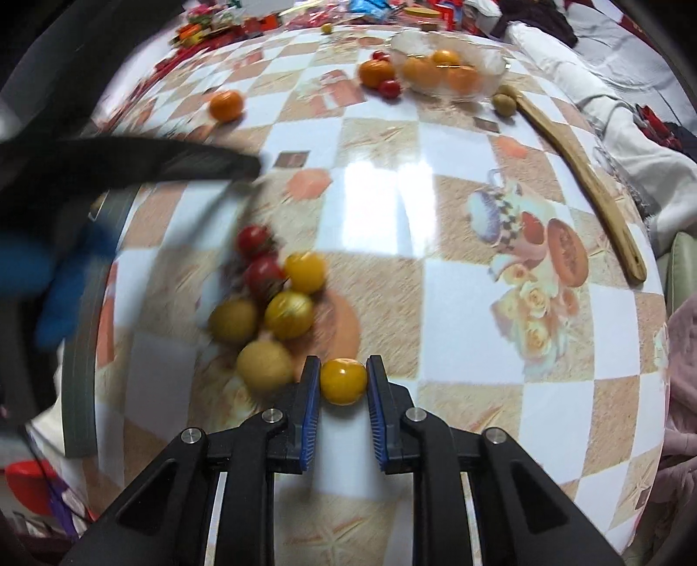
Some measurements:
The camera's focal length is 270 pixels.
Taking depth into account, the spot at (345, 452) and the spot at (515, 197) are 8 inches apart.
Of the spot at (157, 341) and the spot at (345, 452), the more remote from the camera is the spot at (157, 341).
Looking through the camera, the spot at (400, 331) is about 5 inches away.
The segment joining the spot at (546, 426) and the spot at (191, 338) has a length of 9 inches.
The picture puts the spot at (515, 197) at a depth of 6 inches.
The spot at (546, 426) is at a depth of 4 inches.
Along the camera's viewing axis, the spot at (366, 240) is 6 inches out.
The spot at (191, 338) is at a depth of 6 inches.
